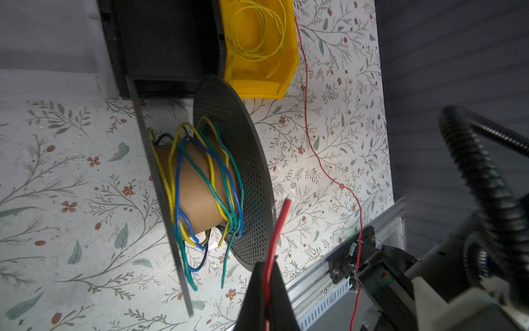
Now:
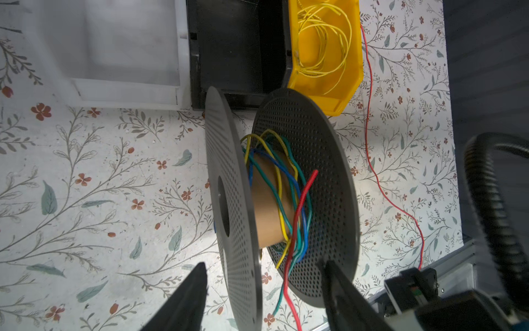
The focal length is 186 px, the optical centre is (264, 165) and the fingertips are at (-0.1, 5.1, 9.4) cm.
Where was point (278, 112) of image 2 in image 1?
[209, 100]
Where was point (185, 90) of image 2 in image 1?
[108, 78]
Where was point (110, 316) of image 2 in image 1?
[53, 326]
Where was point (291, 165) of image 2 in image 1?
[222, 150]
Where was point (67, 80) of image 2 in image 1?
out of view
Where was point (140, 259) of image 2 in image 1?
[82, 262]
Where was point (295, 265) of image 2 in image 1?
[238, 242]
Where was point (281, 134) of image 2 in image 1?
[213, 120]
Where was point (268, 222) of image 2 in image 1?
[204, 206]
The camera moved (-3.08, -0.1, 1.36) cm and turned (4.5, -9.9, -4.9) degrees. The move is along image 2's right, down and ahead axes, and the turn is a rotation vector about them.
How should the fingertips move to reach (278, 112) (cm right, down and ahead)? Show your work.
In image 1: (209, 100)
Lens distortion: small
Corrected for the turn = (209, 100) rotated by (-4.5, 9.9, 4.9) degrees = (248, 115)
Parallax in x = 248 - 278 = -30 px
Pixels from centre = 248 - 264 = -16 px
Depth = (focal length · move right - pixels from centre · move ahead) / parallax = (186 · (-3.08) - (-16) · 1.36) / (-30) = (-572.88 - (-21.76)) / (-30) = -551.12 / (-30) = 18.4 cm
Right of the camera ≈ 1.4 cm
Down from the camera ≈ -5.0 cm
Offset = (right, down, depth) - fingertips = (1.4, -5.0, 18.4) - (-0.1, 5.1, 9.4) = (1.5, -10.1, 9.0) cm
Between the fingers? no
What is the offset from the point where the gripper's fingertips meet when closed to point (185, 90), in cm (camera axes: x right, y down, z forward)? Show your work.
In image 1: (108, 78)
Lens distortion: small, but non-square pixels can throw off triangulation
Depth ≈ 21.4 cm
Right of the camera ≈ -9.1 cm
Down from the camera ≈ -8.1 cm
Offset = (right, down, depth) - fingertips = (-9.1, -8.1, 21.4) - (-0.1, 5.1, 9.4) = (-9.0, -13.2, 12.0) cm
Between the fingers? no
